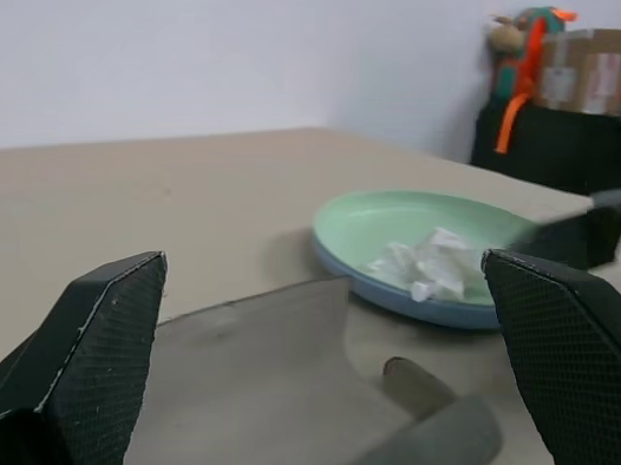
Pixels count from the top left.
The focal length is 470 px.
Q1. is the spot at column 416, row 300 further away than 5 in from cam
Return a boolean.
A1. true

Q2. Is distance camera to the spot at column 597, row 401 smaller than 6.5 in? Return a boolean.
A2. true

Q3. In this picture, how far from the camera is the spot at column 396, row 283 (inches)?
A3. 11.6 in

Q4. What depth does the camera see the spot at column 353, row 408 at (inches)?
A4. 8.8 in

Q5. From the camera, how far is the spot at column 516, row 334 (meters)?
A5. 0.091 m

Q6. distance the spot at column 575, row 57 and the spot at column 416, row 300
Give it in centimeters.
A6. 100.6 cm

